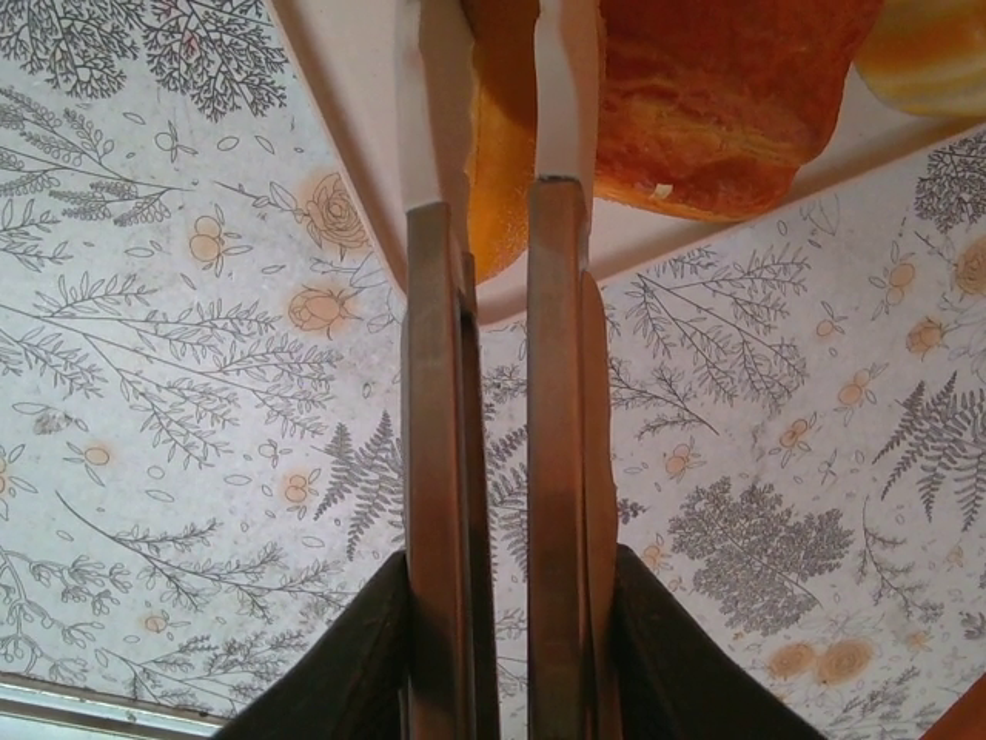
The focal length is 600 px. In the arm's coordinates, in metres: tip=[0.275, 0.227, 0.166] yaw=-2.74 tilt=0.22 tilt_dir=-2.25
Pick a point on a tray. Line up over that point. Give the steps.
Tray: at (336, 39)
Where the gripper would land: (507, 576)
Gap right in the image ~ -0.024 m
Gap up in the image ~ 0.098 m
Image right, in the arm's axes = (cos(yaw), sin(yaw)) = (cos(-2.74), sin(-2.74)) = (-0.920, -0.391)
Image up, in the arm's axes = (-sin(yaw), cos(yaw)) = (0.391, -0.920)
Move = gap right * image right + gap up * image up = -0.024 * (-0.920, -0.391) + 0.098 * (0.391, -0.920) = (0.060, -0.081) m
Target = tip + move = (0.275, 0.227) + (0.060, -0.081) = (0.335, 0.146) m
Length of the move = sqrt(0.060**2 + (-0.081)**2) = 0.101 m
Lined up already (within 0.02 m)? 0.101 >= 0.02, so no
